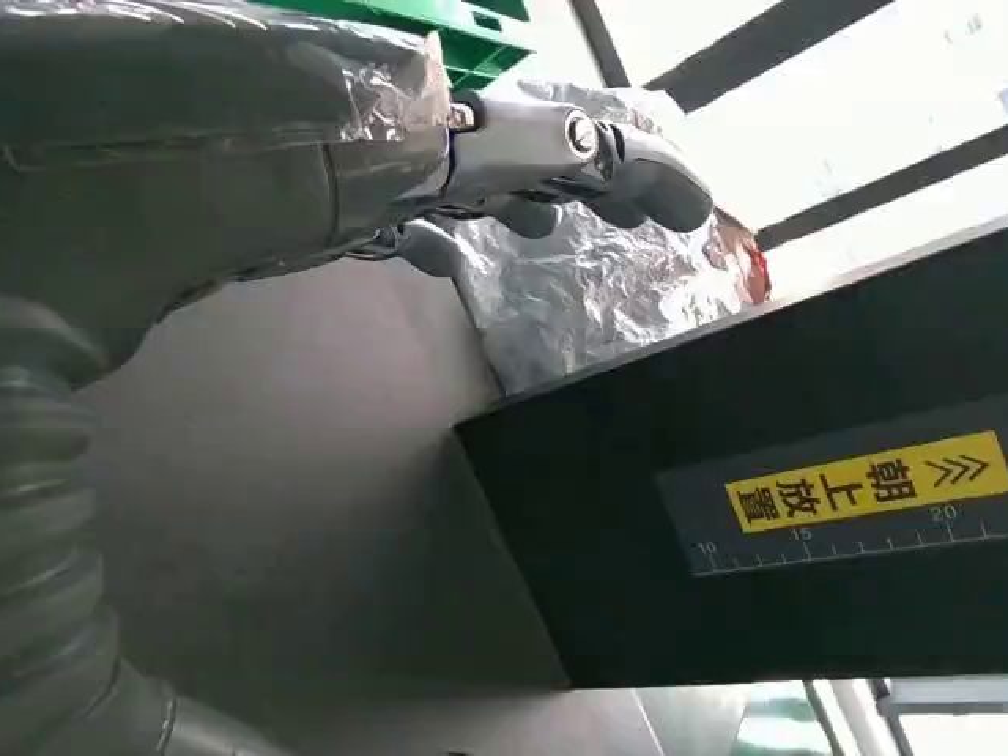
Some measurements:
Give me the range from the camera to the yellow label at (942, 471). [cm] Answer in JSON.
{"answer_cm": 20.9}
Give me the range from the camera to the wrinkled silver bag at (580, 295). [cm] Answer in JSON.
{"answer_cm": 36.5}
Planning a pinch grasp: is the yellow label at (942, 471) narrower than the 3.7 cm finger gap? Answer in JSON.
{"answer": true}
